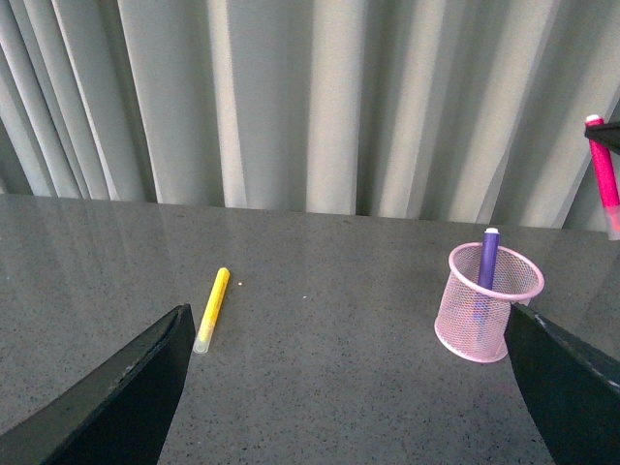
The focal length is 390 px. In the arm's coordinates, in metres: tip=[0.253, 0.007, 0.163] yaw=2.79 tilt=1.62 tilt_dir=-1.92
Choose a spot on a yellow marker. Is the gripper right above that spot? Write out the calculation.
Yellow marker: pixel (203, 339)
Going straight down, the gripper lands: below the image
Gap right in the image ≈ -0.115 m
Gap up in the image ≈ 0.234 m
Image right, in the arm's axes = (cos(yaw), sin(yaw)) = (cos(2.79), sin(2.79)) = (-0.939, 0.344)
Image up, in the arm's axes = (-sin(yaw), cos(yaw)) = (-0.344, -0.939)
Move = gap right * image right + gap up * image up = -0.115 * (-0.939, 0.344) + 0.234 * (-0.344, -0.939) = (0.027, -0.259) m
Target = tip + move = (0.253, 0.007) + (0.027, -0.259) = (0.280, -0.252) m
Distance to move = sqrt(0.027^2 + (-0.259)^2) = 0.260 m
Lined up (within 0.02 m)? 0.260 >= 0.02, so no
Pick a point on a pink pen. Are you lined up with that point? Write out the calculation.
Pink pen: pixel (605, 193)
Going straight down, the gripper lands: below the image
Gap right in the image ≈ 0.225 m
Gap up in the image ≈ 0.204 m
Image right, in the arm's axes = (cos(yaw), sin(yaw)) = (cos(2.79), sin(2.79)) = (-0.939, 0.344)
Image up, in the arm's axes = (-sin(yaw), cos(yaw)) = (-0.344, -0.939)
Move = gap right * image right + gap up * image up = 0.225 * (-0.939, 0.344) + 0.204 * (-0.344, -0.939) = (-0.281, -0.114) m
Target = tip + move = (0.253, 0.007) + (-0.281, -0.114) = (-0.028, -0.107) m
Distance to move = sqrt((-0.281)^2 + (-0.114)^2) = 0.303 m
Lined up (within 0.02 m)? 0.303 >= 0.02, so no
